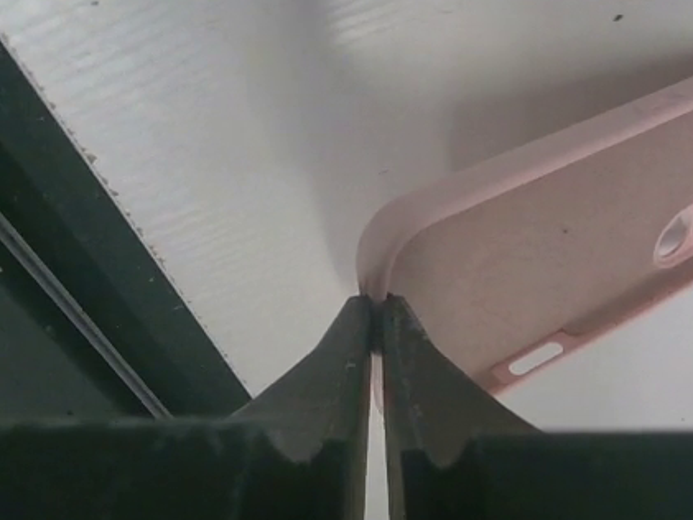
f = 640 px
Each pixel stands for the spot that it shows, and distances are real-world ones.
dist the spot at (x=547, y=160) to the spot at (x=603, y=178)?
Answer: It comes to 30 mm.
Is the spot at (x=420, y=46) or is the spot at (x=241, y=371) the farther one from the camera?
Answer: That would be the spot at (x=241, y=371).
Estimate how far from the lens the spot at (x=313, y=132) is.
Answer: That's 172 mm.
